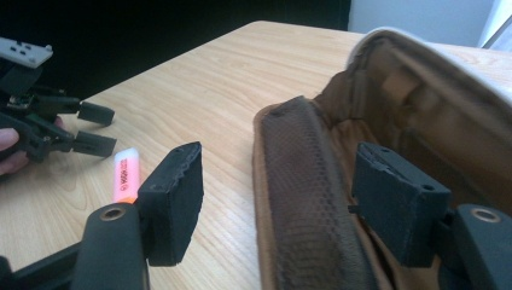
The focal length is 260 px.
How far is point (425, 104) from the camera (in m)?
0.151
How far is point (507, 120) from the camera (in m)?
0.105
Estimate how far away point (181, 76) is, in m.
0.458
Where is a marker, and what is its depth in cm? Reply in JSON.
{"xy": [127, 183], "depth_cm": 25.2}
